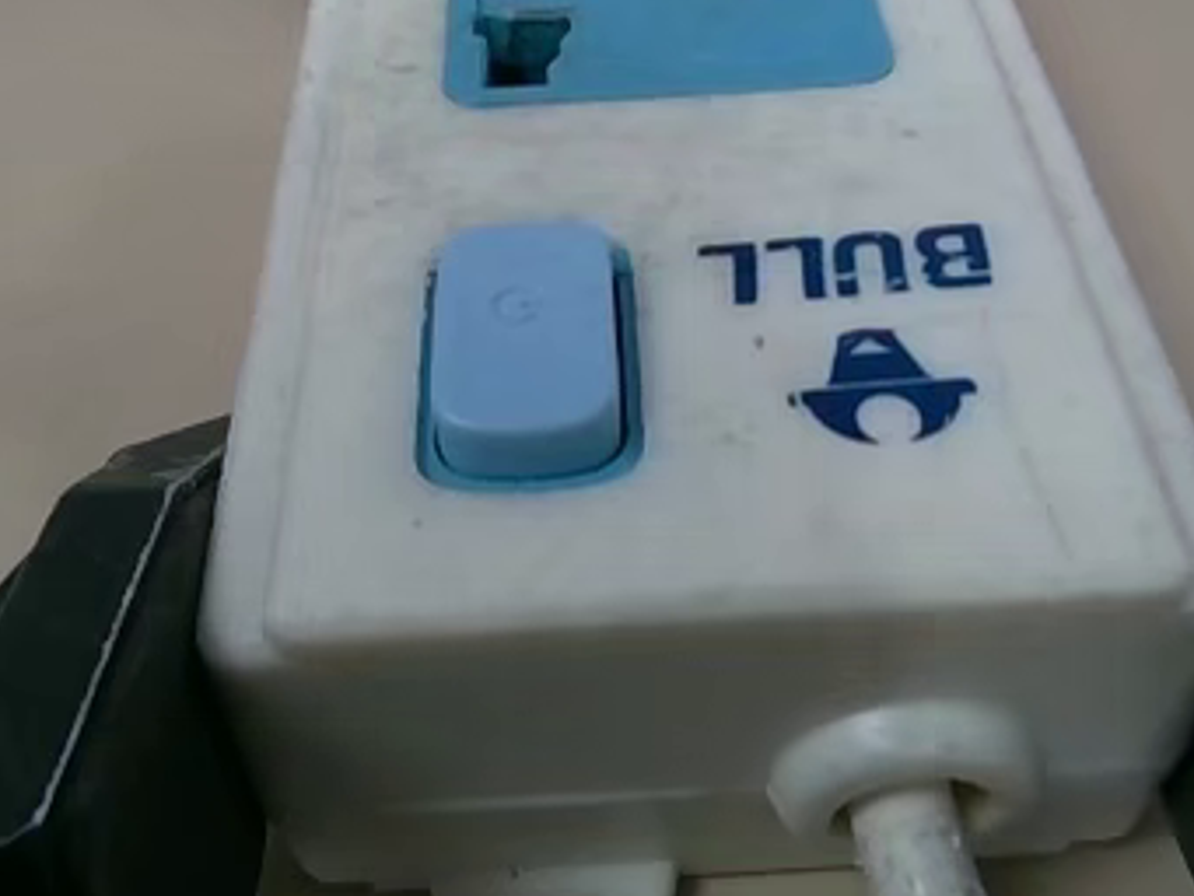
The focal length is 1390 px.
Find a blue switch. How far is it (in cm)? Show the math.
Location: (523, 341)
Opposite edges: (429, 357), (622, 347)
Size in pixels = sqrt((622 - 429)**2 + (357 - 347)**2) = 193 px
Real size ~ 1.1 cm
Depth = focal length * real size / size in pixels = 1390 * 1.1 / 193 = 7.9 cm
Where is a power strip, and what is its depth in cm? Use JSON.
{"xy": [719, 474], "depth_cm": 7.3}
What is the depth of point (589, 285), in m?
0.079
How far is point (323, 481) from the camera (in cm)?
7.4
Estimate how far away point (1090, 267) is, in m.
0.083
